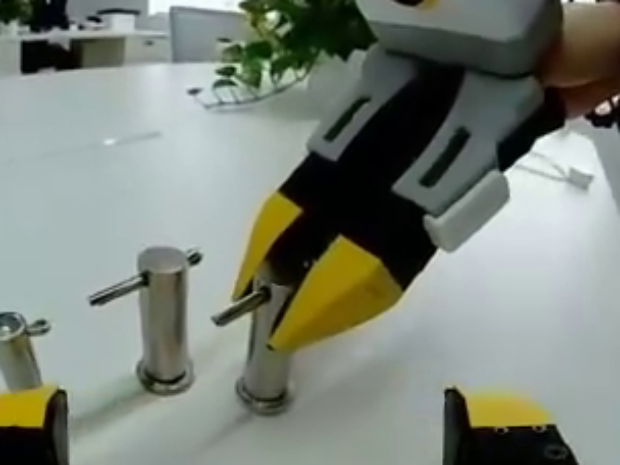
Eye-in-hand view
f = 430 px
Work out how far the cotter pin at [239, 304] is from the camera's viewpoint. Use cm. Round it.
15
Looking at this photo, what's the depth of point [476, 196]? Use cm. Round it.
13
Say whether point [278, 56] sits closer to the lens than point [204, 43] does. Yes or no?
yes
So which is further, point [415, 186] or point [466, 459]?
point [415, 186]
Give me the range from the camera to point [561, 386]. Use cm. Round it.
22
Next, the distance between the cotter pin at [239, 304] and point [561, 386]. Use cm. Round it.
20
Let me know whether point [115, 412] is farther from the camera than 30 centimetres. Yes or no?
no
